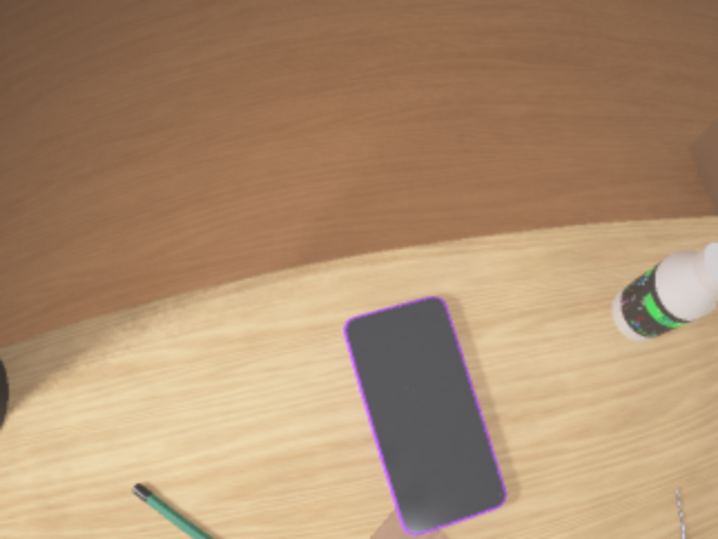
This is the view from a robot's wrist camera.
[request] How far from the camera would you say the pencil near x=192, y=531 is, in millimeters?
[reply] About 285 mm.
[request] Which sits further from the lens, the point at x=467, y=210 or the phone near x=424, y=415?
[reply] The point at x=467, y=210.
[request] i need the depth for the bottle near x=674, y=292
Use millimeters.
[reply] About 259 mm.
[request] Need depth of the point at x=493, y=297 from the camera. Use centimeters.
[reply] About 34.6 cm.
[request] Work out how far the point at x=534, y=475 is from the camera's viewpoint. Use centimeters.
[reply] About 29.6 cm.
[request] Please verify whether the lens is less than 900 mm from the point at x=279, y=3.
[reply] No.
